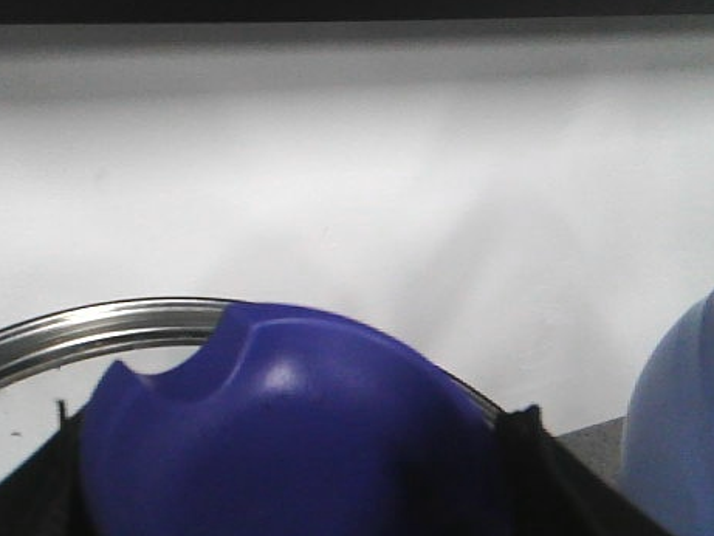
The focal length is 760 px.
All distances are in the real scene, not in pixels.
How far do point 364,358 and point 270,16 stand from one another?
0.455 feet

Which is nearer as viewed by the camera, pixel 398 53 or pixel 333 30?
pixel 333 30

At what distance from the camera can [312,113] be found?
0.323 meters

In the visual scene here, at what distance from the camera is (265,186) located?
32.9 centimetres

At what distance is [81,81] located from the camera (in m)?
0.269

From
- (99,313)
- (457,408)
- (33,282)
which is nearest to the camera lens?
(457,408)

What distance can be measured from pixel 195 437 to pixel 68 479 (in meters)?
0.027

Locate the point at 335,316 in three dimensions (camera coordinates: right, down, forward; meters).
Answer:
(-0.004, 0.008, 0.130)

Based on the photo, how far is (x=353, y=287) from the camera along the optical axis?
1.259 ft

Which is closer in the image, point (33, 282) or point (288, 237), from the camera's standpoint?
point (33, 282)

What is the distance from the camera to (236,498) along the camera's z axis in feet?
0.360

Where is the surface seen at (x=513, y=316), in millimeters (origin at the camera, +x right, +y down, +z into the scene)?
(91, 28, 456)

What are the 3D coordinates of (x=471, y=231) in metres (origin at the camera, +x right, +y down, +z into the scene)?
(0.060, -0.019, 0.405)

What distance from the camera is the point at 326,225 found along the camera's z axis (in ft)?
1.166

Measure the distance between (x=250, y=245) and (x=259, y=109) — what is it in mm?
64

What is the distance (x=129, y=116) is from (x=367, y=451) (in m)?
0.206

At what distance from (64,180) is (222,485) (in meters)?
0.206

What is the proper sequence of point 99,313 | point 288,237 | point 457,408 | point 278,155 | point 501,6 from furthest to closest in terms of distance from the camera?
point 288,237, point 278,155, point 501,6, point 99,313, point 457,408

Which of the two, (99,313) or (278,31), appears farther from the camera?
(278,31)

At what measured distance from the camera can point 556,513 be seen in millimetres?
89

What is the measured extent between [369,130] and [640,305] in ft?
0.855

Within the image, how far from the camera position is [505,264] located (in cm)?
43.0

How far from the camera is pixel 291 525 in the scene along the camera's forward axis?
0.109 m
